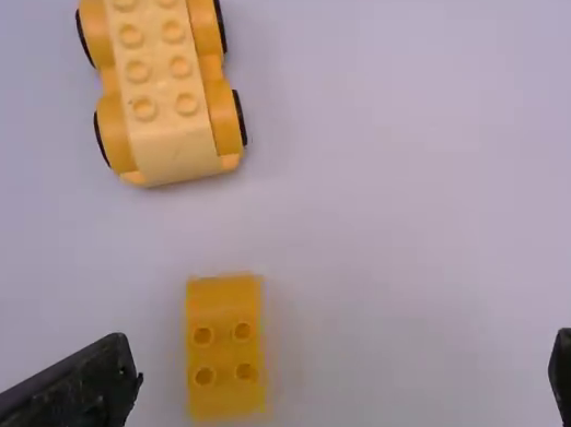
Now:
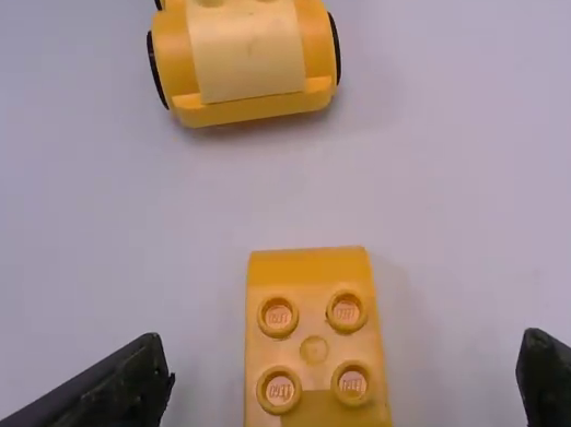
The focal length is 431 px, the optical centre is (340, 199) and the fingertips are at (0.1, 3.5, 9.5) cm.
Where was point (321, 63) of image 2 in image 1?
[229, 143]
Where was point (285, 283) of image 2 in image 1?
[208, 308]
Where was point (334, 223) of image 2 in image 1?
[243, 249]
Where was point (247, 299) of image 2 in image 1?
[185, 319]
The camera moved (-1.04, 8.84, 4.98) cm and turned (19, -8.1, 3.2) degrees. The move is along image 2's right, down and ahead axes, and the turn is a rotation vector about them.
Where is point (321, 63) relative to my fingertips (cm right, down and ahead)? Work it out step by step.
Same point in image 1: (229, 143)
Lens distortion: small
With the camera's turn undone = (229, 143) rotated by (-19, 8.1, -3.2) degrees = (293, 292)
Disparity in y = 292 - 63 = 229 px
Pixels from centre = 292 - 199 = 93 px
Depth = (focal length * move down - pixels from centre * move ahead) / disparity = (431 * 8.84 - 93 * 4.98) / 229 = (3810.04 - 463.14) / 229 = 3346.9 / 229 = 14.6 cm
Right of the camera = (x - centre x) * depth / focal length = (321 - 340) * 14.6 / 431 = -0.6 cm
Down from the camera = (y - centre y) * depth / focal length = (63 - 199) * 14.6 / 431 = -4.6 cm
From the fingertips = (right, down, depth) - fingertips = (-0.6, -4.6, 14.6) - (0.1, 3.5, 9.5) = (-0.7, -8.1, 5.1) cm
Between the fingers? no
